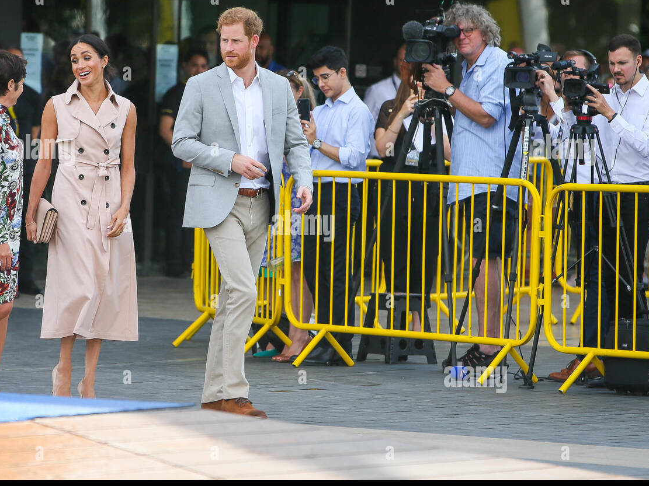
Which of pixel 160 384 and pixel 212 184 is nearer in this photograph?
pixel 212 184

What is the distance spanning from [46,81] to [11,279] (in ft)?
20.4

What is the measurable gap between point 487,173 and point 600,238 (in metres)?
0.94

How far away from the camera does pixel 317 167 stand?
8778 mm

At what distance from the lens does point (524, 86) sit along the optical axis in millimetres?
7815

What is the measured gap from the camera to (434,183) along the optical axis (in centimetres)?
854

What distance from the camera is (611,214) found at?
25.4ft

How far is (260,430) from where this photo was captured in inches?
192

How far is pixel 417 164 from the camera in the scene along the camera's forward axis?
888 centimetres

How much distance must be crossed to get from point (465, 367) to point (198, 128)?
2.62 meters

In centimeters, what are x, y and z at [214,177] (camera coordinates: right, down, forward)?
(-55, -33, 628)

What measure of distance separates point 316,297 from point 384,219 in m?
0.70

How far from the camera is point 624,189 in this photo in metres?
7.59

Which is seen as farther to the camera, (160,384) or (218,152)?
(160,384)

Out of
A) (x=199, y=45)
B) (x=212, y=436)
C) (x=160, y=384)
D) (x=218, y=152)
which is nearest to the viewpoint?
(x=212, y=436)

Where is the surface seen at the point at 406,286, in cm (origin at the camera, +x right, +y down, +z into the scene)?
(55, 29, 849)

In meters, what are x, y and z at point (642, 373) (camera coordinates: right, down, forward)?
(1.88, 0.77, 7.49)

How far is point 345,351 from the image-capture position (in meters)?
8.53

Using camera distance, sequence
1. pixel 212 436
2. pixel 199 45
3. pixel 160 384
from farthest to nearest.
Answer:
pixel 199 45
pixel 160 384
pixel 212 436

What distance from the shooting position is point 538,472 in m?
4.37

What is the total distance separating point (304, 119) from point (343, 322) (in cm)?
139

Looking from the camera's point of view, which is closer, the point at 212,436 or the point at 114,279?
the point at 212,436

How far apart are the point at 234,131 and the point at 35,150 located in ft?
18.8
